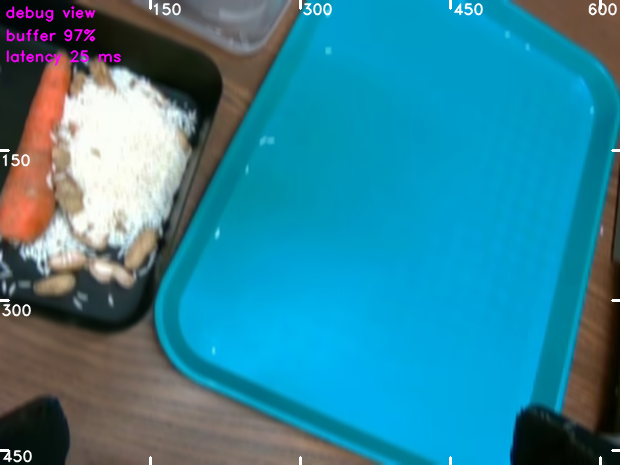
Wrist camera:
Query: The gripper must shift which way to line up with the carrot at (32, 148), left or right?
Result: Left.
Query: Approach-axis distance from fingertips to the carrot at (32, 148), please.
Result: 201 millimetres.
